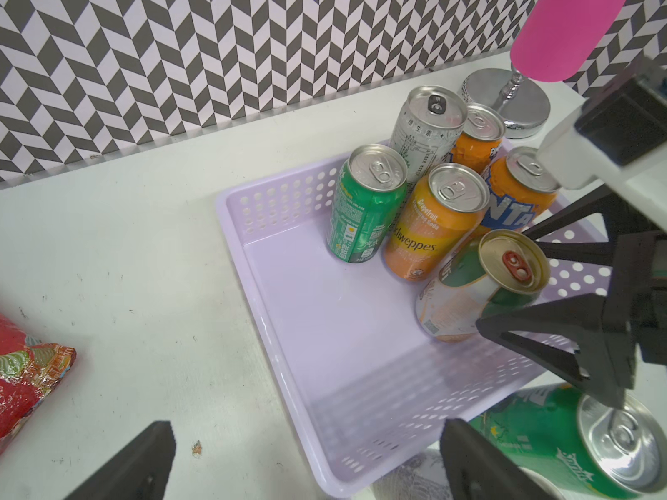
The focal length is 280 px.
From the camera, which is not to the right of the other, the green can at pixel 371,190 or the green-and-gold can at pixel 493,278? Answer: the green can
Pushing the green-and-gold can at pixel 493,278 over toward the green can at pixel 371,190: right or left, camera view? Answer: left
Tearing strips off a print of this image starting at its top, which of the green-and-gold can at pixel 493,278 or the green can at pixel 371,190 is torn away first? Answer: the green can
